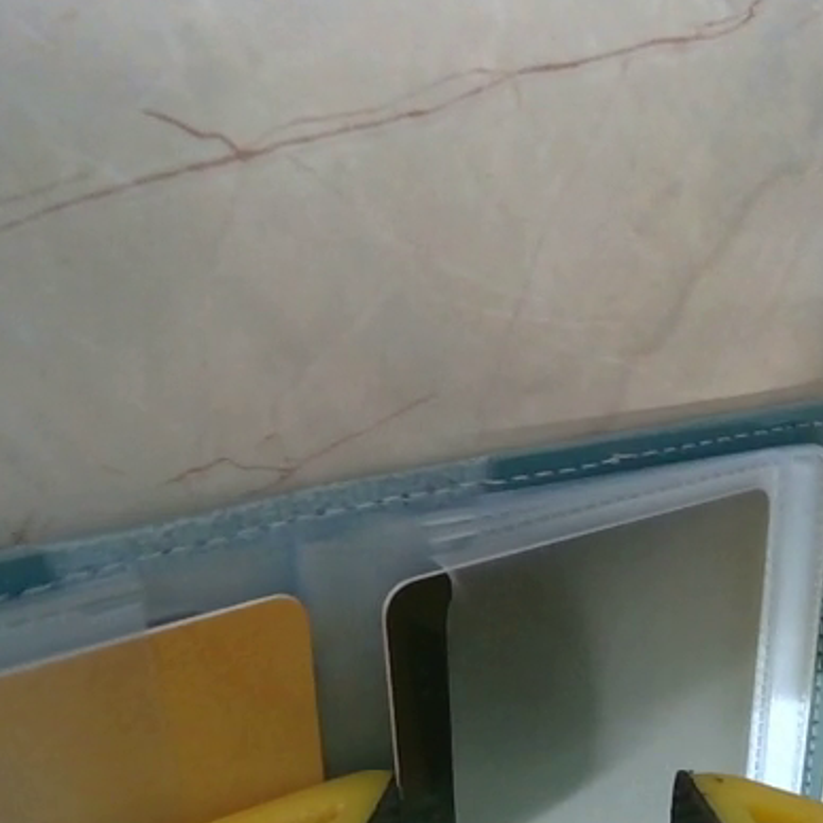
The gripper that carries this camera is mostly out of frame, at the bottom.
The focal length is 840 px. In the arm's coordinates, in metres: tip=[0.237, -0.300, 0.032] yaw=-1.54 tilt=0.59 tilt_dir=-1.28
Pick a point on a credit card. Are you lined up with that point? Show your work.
Credit card: pixel (584, 690)
Going straight down, the gripper lands at: (507, 777)
Offset right in the image ≈ 0.011 m
Offset up in the image ≈ 0.008 m
Image right, in the arm's axes = (cos(yaw), sin(yaw)) = (cos(-1.54), sin(-1.54)) = (0.031, -1.000)
Image up, in the arm's axes = (-sin(yaw), cos(yaw)) = (1.000, 0.031)
Move = offset right · image right + offset up · image up = 0.011 · (0.031, -1.000) + 0.008 · (1.000, 0.031) = (0.008, -0.011) m
Target = tip + move = (0.237, -0.300) + (0.008, -0.011) = (0.245, -0.311) m
Length of the move = √(0.008² + (-0.011)²) = 0.014 m
Lined up (within 0.02 m)? 0.014 < 0.02, so yes
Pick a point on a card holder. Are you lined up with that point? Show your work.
Card holder: pixel (681, 444)
Going straight down, the gripper lands at: (507, 777)
Offset right in the image ≈ 0.028 m
Offset up in the image ≈ 0.036 m
Image right, in the arm's axes = (cos(yaw), sin(yaw)) = (cos(-1.54), sin(-1.54)) = (0.031, -1.000)
Image up, in the arm's axes = (-sin(yaw), cos(yaw)) = (1.000, 0.031)
Move = offset right · image right + offset up · image up = 0.028 · (0.031, -1.000) + 0.036 · (1.000, 0.031) = (0.037, -0.027) m
Target = tip + move = (0.237, -0.300) + (0.037, -0.027) = (0.274, -0.327) m
Length of the move = √(0.037² + (-0.027)²) = 0.046 m
Lined up (within 0.02 m)? 0.046 ≥ 0.02, so no
